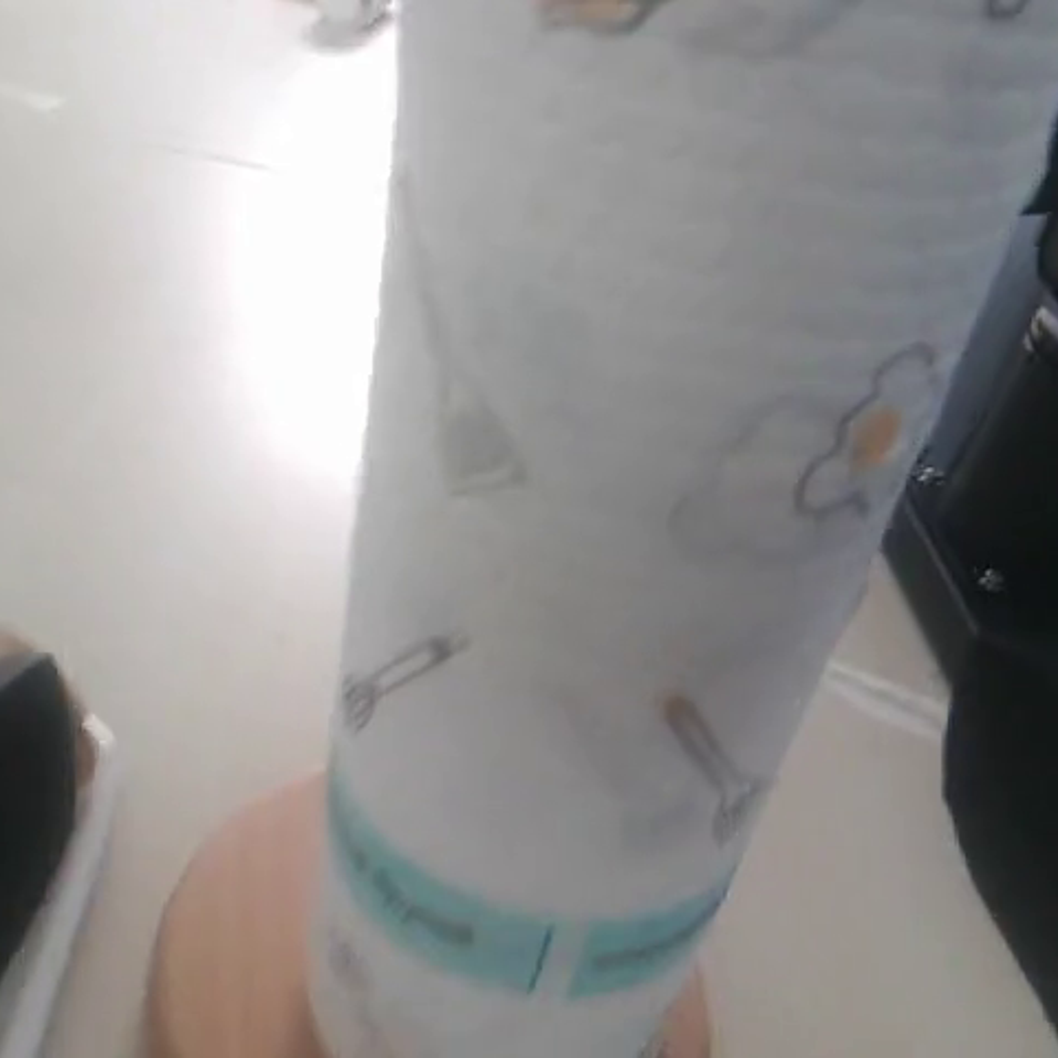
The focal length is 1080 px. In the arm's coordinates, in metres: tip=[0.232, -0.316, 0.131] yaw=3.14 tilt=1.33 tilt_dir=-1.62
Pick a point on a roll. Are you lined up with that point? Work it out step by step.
Roll: pixel (627, 508)
Where the gripper would land, going straight down: below the picture
Offset right in the picture: about 0.008 m
Offset up in the picture: about 0.023 m
Picture right, in the arm's axes = (cos(yaw), sin(yaw)) = (cos(3.14), sin(3.14)) = (-1.000, 0.002)
Picture up, in the arm's axes = (-sin(yaw), cos(yaw)) = (-0.002, -1.000)
Move = offset right * picture right + offset up * picture up = 0.008 * (-1.000, 0.002) + 0.023 * (-0.002, -1.000) = (-0.008, -0.023) m
New position = tip + move = (0.232, -0.316) + (-0.008, -0.023) = (0.224, -0.339) m
Distance to move = sqrt((-0.008)^2 + (-0.023)^2) = 0.024 m
Lined up (within 0.02 m)? 0.024 >= 0.02, so no
